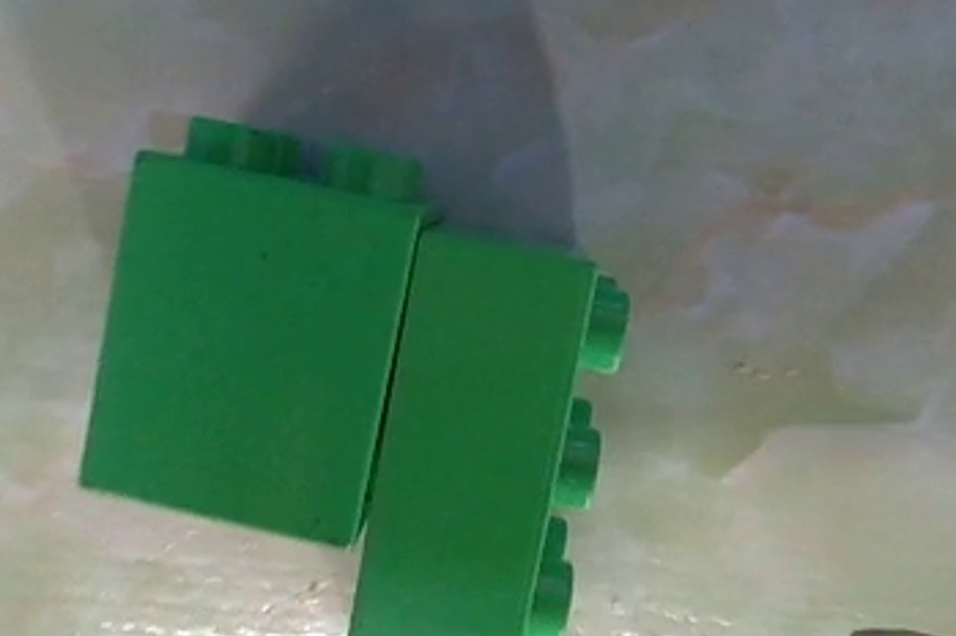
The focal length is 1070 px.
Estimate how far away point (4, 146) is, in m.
0.15
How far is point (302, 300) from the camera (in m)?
0.11
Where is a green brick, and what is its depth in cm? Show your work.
Pixel: (256, 302)
Edges: (213, 516), (291, 140)
Size in pixels = sqrt((291 - 213)^2 + (516 - 140)^2) = 384 px
True size ≈ 4.3 cm
Distance = focal length * true size / size in pixels = 1070 * 4.3 / 384 = 12.0 cm
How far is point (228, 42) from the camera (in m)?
0.14
